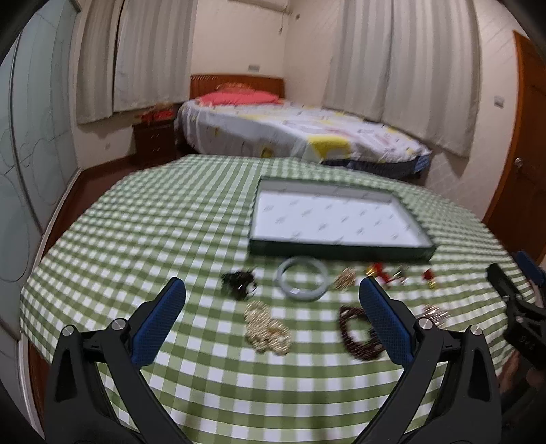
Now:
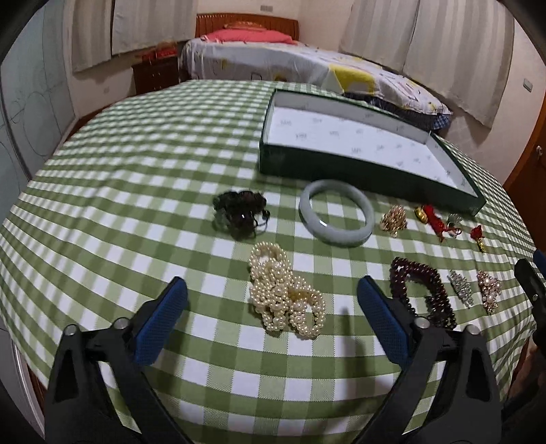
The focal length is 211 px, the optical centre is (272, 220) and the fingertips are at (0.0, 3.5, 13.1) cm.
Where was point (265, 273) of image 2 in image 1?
[254, 318]
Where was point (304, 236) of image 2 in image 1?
[279, 296]
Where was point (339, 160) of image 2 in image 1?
[302, 244]
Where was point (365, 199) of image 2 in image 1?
[323, 268]
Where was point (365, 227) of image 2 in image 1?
[321, 287]
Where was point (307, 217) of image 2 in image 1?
[281, 284]
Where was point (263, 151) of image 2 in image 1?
[251, 242]
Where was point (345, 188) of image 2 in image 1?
[310, 261]
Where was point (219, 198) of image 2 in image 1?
[224, 276]
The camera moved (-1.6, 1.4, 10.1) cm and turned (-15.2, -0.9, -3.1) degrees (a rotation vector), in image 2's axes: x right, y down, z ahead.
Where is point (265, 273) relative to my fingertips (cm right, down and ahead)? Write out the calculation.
In image 1: (254, 318)
Lens distortion: too large to triangulate
Estimated depth ≈ 12.9 cm
Right of the camera = (x - centre x) * depth / focal length = (265 - 272) * 12.9 / 211 = -0.4 cm
Down from the camera = (y - centre y) * depth / focal length = (273 - 220) * 12.9 / 211 = 3.2 cm
Offset = (right, down, depth) - fingertips = (-0.4, 3.2, 12.9) - (0.0, 3.5, 13.1) = (-0.4, -0.3, -0.2) cm
Would the fingertips close on that exact spot? yes
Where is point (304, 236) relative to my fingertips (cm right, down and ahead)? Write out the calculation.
In image 1: (279, 296)
Lens distortion: small
Corrected for the turn = (279, 296) rotated by (15.2, 0.9, 3.1) degrees = (279, 237)
Shift in x = 279 - 304 = -25 px
Pixels from centre = 279 - 272 = 7 px
Depth = (focal length * move right - pixels from centre * move ahead) / shift = (211 * (-1.6) - 7 * 10.1) / (-25) = (-337.6 - 70.7) / (-25) = -408.3 / (-25) = 16.3 cm
Right of the camera = (x - centre x) * depth / focal length = (304 - 272) * 16.3 / 211 = 2.5 cm
Down from the camera = (y - centre y) * depth / focal length = (236 - 220) * 16.3 / 211 = 1.2 cm
Offset = (right, down, depth) - fingertips = (2.5, 1.2, 16.3) - (0.0, 3.5, 13.1) = (2.5, -2.3, 3.2) cm
Would the fingertips close on that exact spot? no
